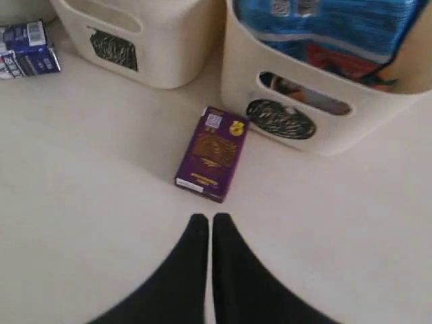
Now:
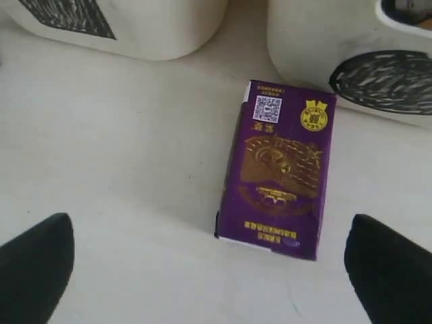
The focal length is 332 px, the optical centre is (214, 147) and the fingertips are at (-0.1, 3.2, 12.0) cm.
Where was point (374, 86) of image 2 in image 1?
[266, 118]
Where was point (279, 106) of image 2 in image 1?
[220, 120]
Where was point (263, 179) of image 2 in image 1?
[204, 154]
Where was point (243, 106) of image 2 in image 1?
[201, 117]
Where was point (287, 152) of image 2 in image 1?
[219, 144]
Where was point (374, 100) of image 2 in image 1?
[268, 127]
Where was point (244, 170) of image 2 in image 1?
[196, 149]
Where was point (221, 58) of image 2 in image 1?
[196, 92]
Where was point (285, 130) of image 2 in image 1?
[221, 133]
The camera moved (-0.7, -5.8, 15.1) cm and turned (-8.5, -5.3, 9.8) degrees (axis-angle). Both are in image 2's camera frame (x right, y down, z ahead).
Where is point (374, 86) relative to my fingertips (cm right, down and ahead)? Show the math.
In image 1: (266, 118)
Lens distortion: small
Corrected for the turn = (266, 118) rotated by (8.5, 5.3, -9.8) degrees = (289, 55)
Disparity in x = 289 − 374 = -85 px
Pixels from centre = 289 − 214 = 75 px
Depth = (focal length × move right − pixels from centre × move ahead) ÷ disparity = (332 × (-0.7) − 75 × 15.1) ÷ (-85) = (-232.4 − 1132.5) ÷ (-85) = -1364.9 ÷ (-85) = 16.1 cm
Right of the camera = (x − centre x) × depth ÷ focal length = (374 − 214) × 16.1 ÷ 332 = 7.8 cm
Down from the camera = (y − centre y) × depth ÷ focal length = (86 − 147) × 16.1 ÷ 332 = -3.0 cm
Offset = (right, down, depth) − fingertips = (7.8, -3.0, 16.1) − (-0.1, 3.2, 12.0) = (7.9, -6.2, 4.1) cm
Would the fingertips close on that exact spot? no
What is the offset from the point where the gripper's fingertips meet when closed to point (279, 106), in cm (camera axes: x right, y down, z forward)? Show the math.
In image 1: (220, 120)
Lens distortion: small
Corrected for the turn = (220, 120) rotated by (8.5, 5.3, -9.8) degrees = (242, 66)
Disparity in y = 66 − 106 = -40 px
Pixels from centre = 66 − 147 = -81 px
Depth = (focal length × move down − pixels from centre × move ahead) ÷ disparity = (332 × (-5.8) − (-81) × 15.1) ÷ (-40) = (-1925.6 − (-1223.1)) ÷ (-40) = -702.5 ÷ (-40) = 17.6 cm
Right of the camera = (x − centre x) × depth ÷ focal length = (279 − 214) × 17.6 ÷ 332 = 3.4 cm
Down from the camera = (y − centre y) × depth ÷ focal length = (106 − 147) × 17.6 ÷ 332 = -2.2 cm
Offset = (right, down, depth) − fingertips = (3.4, -2.2, 17.6) − (-0.1, 3.2, 12.0) = (3.5, -5.4, 5.6) cm
Would the fingertips close on that exact spot? no
